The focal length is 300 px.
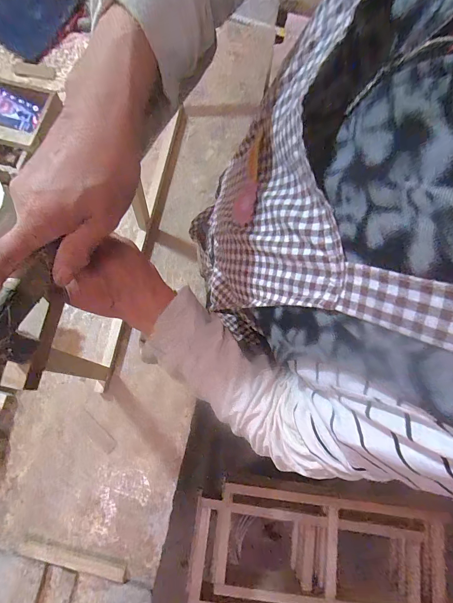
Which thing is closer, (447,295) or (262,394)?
(447,295)

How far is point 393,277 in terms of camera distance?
0.591 feet

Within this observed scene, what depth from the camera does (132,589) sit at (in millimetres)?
427

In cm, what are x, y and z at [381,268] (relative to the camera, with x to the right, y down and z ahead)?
(8.5, -1.6, 18.5)

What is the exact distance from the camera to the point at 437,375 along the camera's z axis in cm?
16.4

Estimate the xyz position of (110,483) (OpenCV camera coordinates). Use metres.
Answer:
(-0.205, 0.322, 0.473)

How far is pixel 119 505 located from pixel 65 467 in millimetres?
115

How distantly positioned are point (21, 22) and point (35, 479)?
103.2 cm

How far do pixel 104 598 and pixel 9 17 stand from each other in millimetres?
1234

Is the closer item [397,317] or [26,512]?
[397,317]

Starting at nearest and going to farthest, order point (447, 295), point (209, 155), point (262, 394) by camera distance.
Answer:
1. point (447, 295)
2. point (262, 394)
3. point (209, 155)

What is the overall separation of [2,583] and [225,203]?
0.668m

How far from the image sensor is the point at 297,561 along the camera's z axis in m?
0.806

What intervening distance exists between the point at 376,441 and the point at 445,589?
1.131 meters

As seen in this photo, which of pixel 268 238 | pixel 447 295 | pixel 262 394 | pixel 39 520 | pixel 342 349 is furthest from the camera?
pixel 39 520

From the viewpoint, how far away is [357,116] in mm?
201

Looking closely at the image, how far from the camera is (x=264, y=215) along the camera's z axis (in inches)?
10.69

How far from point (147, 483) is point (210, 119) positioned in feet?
2.512

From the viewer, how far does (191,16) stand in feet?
0.755

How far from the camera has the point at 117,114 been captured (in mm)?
214

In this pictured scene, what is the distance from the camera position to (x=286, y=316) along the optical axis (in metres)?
0.249

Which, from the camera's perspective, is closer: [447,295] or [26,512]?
[447,295]

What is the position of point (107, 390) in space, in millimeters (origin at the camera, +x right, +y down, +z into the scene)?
(-222, 168, 513)
